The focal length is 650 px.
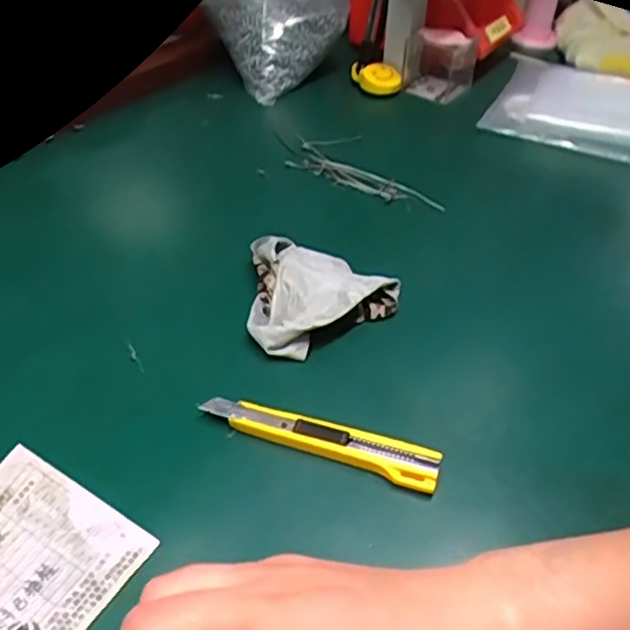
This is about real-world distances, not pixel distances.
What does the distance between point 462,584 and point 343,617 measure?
52 mm

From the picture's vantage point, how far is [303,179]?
1.844 ft

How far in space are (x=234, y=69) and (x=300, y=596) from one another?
0.63 metres

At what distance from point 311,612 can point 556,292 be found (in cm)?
54.9

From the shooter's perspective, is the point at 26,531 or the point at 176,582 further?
the point at 26,531

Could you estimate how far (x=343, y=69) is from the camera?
2.403 ft

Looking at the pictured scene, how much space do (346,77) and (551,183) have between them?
0.849 ft

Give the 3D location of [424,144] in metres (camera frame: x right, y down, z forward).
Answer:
(0.114, -0.178, 0.680)

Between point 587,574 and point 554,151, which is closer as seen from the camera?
point 587,574

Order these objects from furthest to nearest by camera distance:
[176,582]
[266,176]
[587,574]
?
[266,176]
[587,574]
[176,582]

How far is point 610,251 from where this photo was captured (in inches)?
22.99

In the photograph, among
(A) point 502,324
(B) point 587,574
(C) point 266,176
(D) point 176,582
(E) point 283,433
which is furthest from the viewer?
(A) point 502,324

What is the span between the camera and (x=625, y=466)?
30.72 inches

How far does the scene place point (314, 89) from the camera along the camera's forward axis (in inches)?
28.56

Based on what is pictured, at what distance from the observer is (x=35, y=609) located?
0.29m

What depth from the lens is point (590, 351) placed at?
693 millimetres

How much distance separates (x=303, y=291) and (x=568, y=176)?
1.014 feet

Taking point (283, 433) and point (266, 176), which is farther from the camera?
point (266, 176)

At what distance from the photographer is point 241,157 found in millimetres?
591

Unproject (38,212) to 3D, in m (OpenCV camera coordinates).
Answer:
(-0.241, -0.089, 0.569)

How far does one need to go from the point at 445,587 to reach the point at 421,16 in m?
0.61

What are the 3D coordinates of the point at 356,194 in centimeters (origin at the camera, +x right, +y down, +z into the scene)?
(3.5, -10.0, 54.4)

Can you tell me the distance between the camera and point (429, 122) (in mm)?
672
